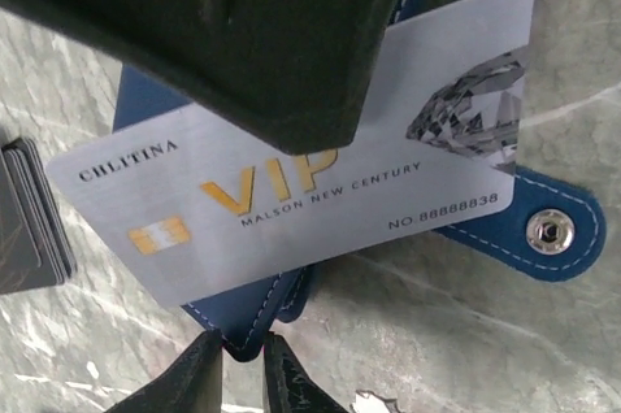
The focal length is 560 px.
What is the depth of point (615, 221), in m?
0.119
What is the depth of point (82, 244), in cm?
21.4
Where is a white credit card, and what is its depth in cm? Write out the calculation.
Location: (216, 211)
Edge pixels: (106, 242), (521, 91)
Size in the image = √((521 − 106)² + (242 − 91)²) = 442 px
Physical size ≈ 8.5 cm
Distance from the camera = focal length × physical size ÷ size in the image = 560 × 8.5 ÷ 442 = 10.8 cm
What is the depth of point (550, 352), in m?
0.135
